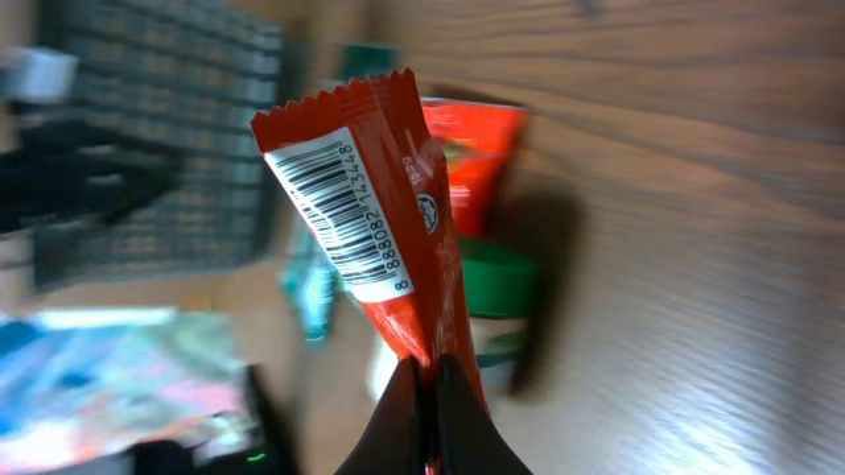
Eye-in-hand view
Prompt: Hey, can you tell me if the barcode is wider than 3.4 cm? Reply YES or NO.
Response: NO

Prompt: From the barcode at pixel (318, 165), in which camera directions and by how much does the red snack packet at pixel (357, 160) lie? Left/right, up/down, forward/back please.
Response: right 0.7 cm / up 0.1 cm / forward 0.1 cm

